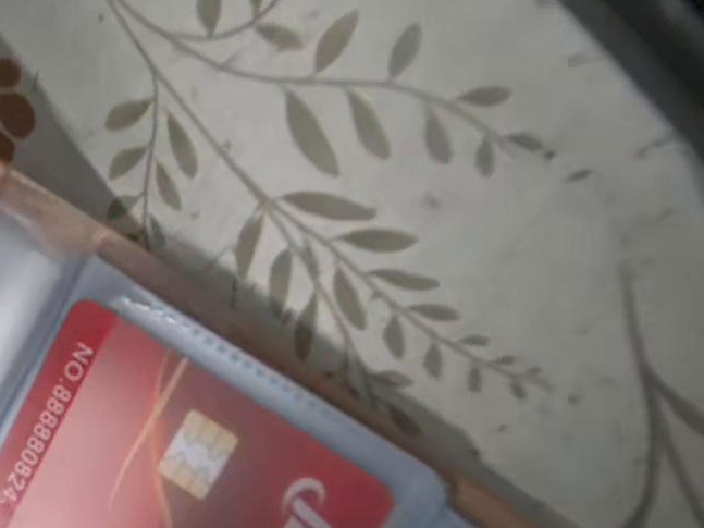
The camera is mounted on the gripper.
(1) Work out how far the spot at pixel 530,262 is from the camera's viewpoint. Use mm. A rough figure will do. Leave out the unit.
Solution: 118
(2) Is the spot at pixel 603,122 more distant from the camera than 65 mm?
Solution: Yes
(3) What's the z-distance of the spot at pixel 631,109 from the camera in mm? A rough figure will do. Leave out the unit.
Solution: 118
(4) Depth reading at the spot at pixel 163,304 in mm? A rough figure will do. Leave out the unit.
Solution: 106
